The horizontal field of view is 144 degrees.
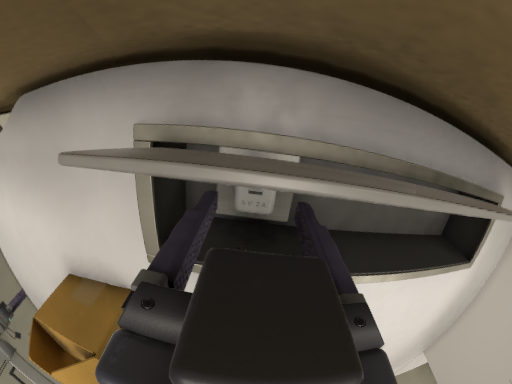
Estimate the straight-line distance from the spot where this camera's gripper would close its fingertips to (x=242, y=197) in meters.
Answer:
0.020

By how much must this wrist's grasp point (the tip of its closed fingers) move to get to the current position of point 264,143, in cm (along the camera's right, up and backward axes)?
(0.4, 4.1, 4.6)

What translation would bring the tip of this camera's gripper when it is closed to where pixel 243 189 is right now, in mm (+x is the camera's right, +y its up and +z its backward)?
(-12, 13, -11)

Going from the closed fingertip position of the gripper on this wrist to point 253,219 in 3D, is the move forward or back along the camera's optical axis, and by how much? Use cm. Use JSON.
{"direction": "forward", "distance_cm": 7.2}

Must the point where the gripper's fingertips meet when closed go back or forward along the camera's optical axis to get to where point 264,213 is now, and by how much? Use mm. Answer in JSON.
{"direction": "forward", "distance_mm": 21}

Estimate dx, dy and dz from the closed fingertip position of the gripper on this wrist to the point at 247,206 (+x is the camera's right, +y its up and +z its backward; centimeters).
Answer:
(-0.9, -0.2, -1.7)

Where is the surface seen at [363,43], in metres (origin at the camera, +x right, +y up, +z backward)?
(0.045, 0.063, -0.062)

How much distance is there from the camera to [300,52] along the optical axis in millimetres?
94

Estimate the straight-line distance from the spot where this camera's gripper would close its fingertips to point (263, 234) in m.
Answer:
0.061

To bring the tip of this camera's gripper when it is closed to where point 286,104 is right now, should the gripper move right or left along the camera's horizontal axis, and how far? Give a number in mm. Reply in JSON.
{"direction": "right", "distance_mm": 17}

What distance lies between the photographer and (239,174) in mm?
43

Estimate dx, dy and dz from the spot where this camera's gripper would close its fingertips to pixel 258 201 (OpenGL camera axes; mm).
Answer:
(1, 3, -15)

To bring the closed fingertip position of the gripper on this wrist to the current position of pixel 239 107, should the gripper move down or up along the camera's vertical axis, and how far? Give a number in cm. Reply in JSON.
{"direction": "up", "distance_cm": 6.2}

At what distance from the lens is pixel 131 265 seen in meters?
0.168

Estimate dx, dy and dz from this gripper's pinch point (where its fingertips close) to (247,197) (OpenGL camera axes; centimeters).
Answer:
(-0.9, 0.6, -1.4)

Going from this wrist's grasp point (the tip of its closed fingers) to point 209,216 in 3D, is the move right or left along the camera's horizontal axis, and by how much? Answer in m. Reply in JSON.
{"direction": "left", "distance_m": 0.032}

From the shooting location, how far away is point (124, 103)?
11.3cm

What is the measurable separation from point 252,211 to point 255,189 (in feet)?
0.072

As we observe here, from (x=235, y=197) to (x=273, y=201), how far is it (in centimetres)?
3.5
